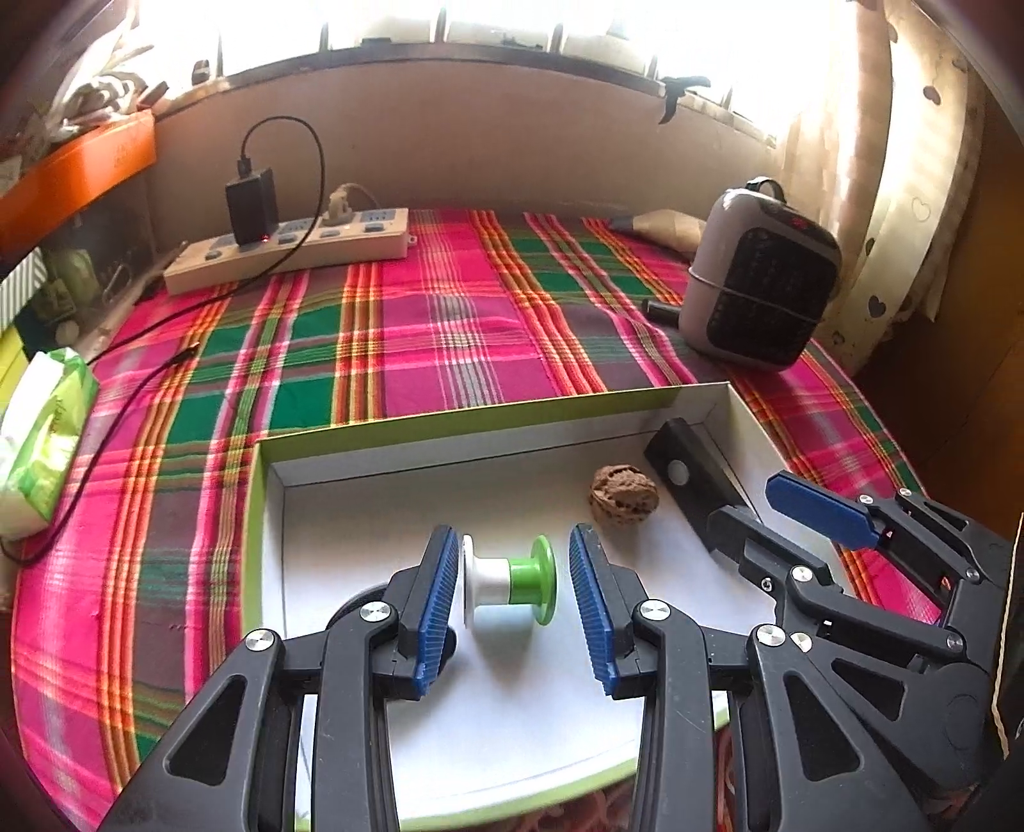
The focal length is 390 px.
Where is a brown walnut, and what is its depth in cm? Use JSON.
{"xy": [624, 496], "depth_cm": 15.4}
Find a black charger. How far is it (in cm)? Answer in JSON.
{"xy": [288, 250], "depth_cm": 27.5}
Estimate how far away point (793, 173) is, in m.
0.33
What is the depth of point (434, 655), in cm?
7.5
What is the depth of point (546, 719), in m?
0.12
